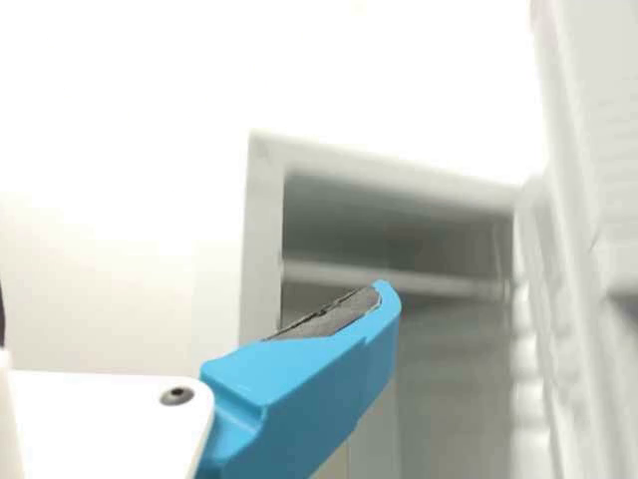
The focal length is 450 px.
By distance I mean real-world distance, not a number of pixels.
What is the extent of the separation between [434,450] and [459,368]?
0.06 metres

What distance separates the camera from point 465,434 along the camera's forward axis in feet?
1.04

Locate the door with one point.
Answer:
(598,200)

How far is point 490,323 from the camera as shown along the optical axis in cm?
33.9

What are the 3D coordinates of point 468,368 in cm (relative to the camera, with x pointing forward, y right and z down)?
(32.8, 10.9, 9.5)

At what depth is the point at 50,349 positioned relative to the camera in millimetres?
286

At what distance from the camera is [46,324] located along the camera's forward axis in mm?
290

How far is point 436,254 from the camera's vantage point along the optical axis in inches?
13.65

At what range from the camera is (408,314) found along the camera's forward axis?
333 mm

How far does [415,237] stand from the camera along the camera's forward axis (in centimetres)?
34.6

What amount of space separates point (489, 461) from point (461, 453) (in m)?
0.02

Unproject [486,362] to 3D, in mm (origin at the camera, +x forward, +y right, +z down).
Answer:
(331, 123, 91)

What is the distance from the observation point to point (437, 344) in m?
0.33
